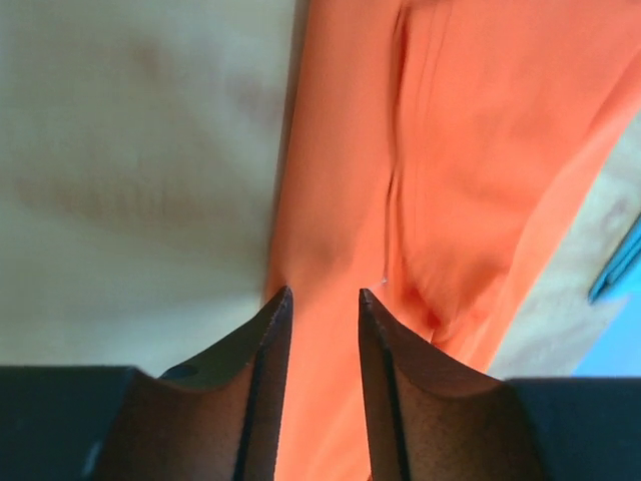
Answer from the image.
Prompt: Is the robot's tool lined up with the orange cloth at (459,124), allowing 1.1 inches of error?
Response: no

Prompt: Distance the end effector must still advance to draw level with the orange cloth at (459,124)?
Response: 2.5 inches

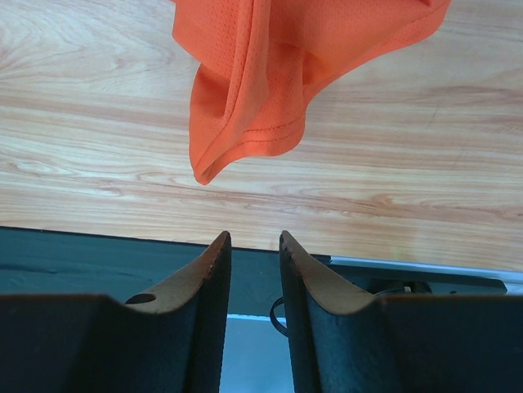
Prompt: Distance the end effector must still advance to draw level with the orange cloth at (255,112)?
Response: 0.8 inches

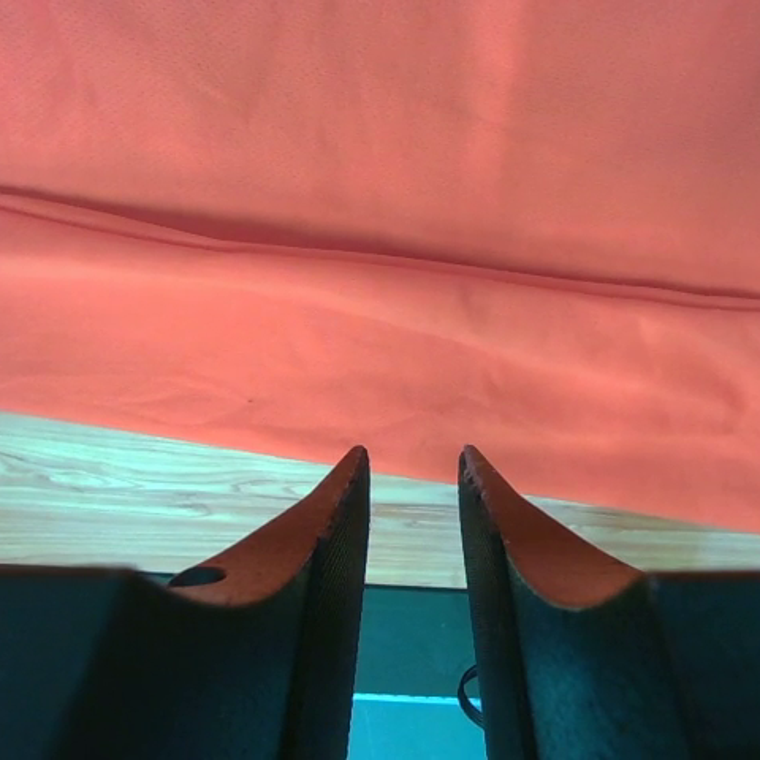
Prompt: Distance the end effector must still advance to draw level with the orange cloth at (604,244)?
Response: 3.2 inches

